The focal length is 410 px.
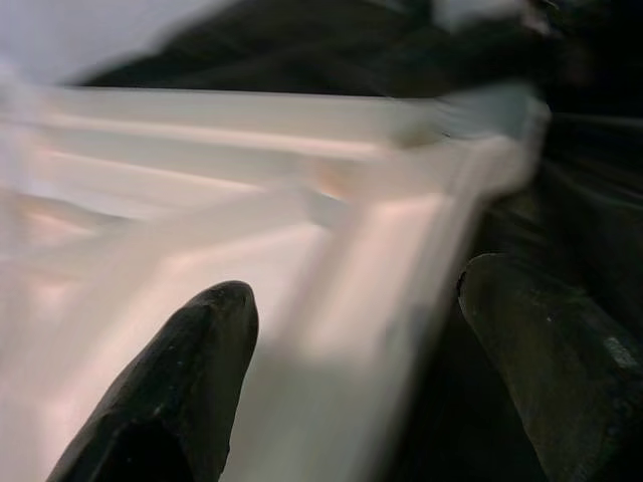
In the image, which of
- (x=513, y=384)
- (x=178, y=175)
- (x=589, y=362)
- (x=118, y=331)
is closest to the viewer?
(x=589, y=362)

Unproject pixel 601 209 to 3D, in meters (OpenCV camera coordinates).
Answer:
(0.115, -0.013, 0.169)

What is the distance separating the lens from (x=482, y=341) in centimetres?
9.5

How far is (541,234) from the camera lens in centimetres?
16.9

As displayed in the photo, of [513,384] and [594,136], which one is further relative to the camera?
[594,136]

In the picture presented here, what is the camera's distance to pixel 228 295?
0.284 ft

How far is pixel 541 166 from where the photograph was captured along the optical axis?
0.19 meters

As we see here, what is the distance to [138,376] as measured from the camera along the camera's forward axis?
63 millimetres

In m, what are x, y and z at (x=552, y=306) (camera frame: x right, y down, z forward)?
(0.040, 0.012, 0.072)

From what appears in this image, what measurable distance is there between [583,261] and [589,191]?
0.122 feet

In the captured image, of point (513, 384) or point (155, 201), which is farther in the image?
point (155, 201)

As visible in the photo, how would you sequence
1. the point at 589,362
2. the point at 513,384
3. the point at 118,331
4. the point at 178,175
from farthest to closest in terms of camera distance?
the point at 178,175 > the point at 118,331 > the point at 513,384 > the point at 589,362

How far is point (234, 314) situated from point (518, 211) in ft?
0.47

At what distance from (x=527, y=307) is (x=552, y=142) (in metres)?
0.15

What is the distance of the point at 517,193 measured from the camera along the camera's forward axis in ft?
0.60

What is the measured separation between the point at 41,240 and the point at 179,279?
10.4cm

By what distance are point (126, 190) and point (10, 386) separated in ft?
0.38

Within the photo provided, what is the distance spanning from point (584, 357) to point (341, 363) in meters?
0.09

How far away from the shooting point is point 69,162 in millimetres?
265

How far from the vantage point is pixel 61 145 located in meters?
0.27

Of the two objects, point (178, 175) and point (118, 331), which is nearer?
point (118, 331)

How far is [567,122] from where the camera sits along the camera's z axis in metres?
0.19

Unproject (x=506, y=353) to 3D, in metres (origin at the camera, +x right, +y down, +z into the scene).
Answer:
(0.038, 0.024, 0.085)
